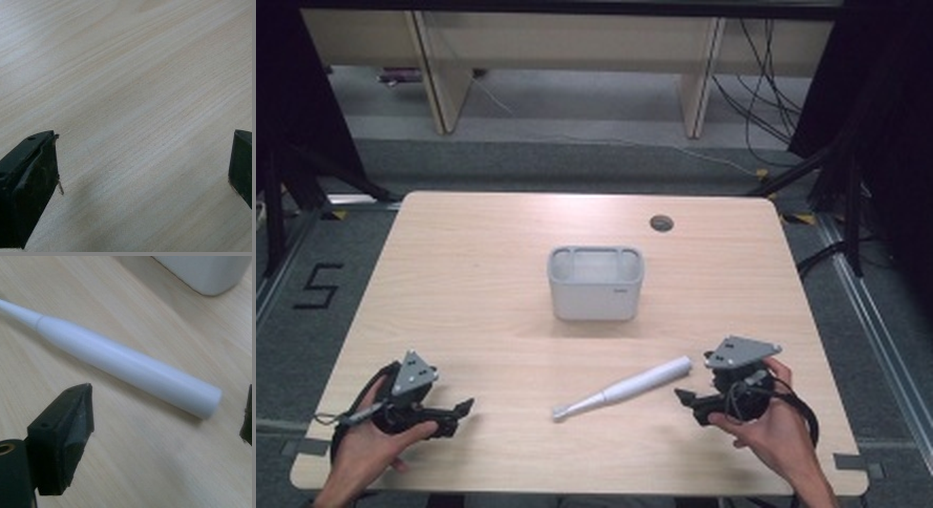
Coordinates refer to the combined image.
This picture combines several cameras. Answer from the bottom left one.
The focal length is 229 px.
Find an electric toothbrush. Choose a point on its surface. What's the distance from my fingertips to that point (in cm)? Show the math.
Where the fingertips would meet: pixel (165, 395), depth: about 11.2 cm
Electric toothbrush: pixel (125, 363), depth: about 17.1 cm
Ahead = object depth - fingertip depth = 17.1 - 11.2 = 5.9 cm
Right of the fingertips: about -2.5 cm
Down from the fingertips: about -2.0 cm
Total distance = sqrt(ahead^2 + right^2 + down^2) = sqrt(5.9^2 + (-2.5)^2 + (-2.0)^2) = 6.7 cm
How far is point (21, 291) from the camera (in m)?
0.214
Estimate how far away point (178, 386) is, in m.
0.166
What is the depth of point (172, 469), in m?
0.160
